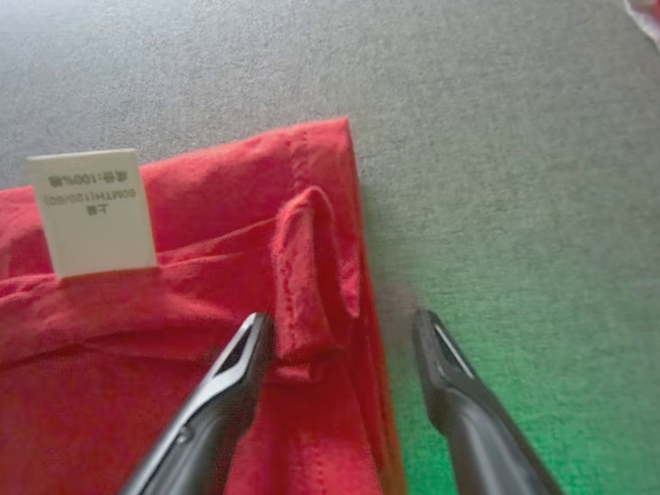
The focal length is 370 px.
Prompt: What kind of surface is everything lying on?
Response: It is a plain, matte grey surface that looks greenish toward the lower right.

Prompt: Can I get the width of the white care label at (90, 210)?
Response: approx. 2.8 cm

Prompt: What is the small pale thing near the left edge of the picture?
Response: It is a white fabric label with printed text that appears upside down.

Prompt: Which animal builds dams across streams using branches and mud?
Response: The beaver

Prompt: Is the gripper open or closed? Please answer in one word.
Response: Open

